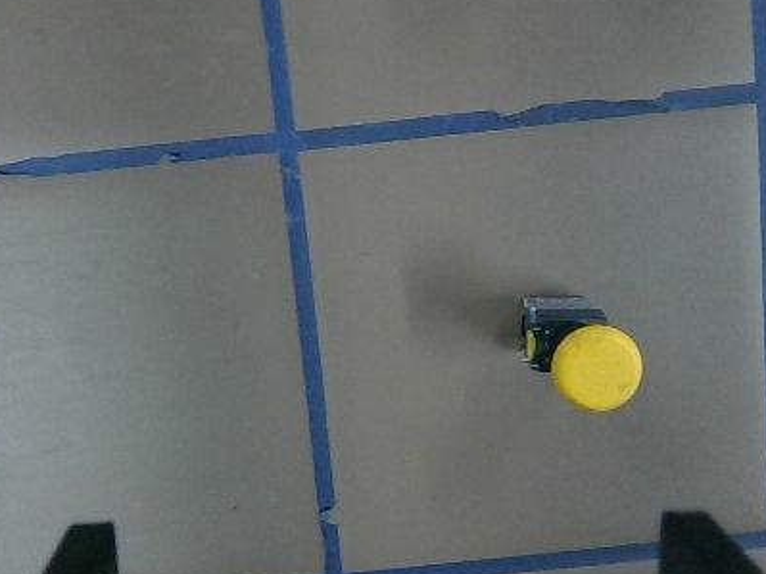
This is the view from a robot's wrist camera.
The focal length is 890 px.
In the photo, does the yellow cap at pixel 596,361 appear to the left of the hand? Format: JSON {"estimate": false}
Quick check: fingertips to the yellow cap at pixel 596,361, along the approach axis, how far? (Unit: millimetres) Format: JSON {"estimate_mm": 220}
